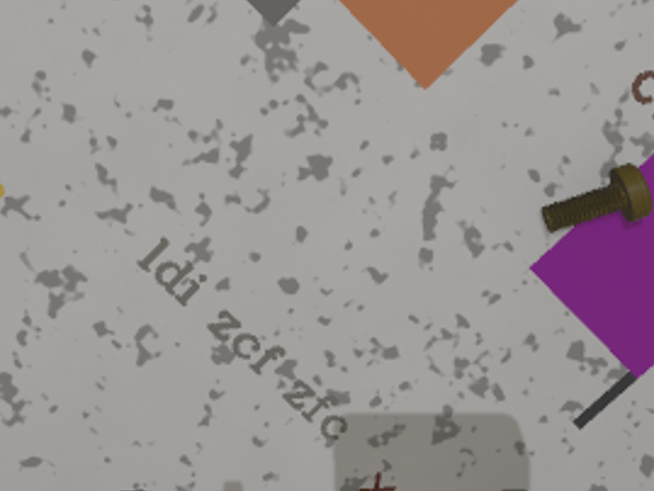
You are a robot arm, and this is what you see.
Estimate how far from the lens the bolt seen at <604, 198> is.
I'd estimate 8.7 inches.
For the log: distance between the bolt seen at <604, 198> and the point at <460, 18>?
Somewhere around 2.4 inches.
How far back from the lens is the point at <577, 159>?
That's 9.0 inches.
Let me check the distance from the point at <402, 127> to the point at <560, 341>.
Around 3.1 inches.
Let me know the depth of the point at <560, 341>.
The camera is 9.6 inches from the point at <560, 341>.
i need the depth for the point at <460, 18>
8.6 inches, roughly.
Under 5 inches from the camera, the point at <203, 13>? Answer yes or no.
no
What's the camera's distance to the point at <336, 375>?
About 9.7 inches.
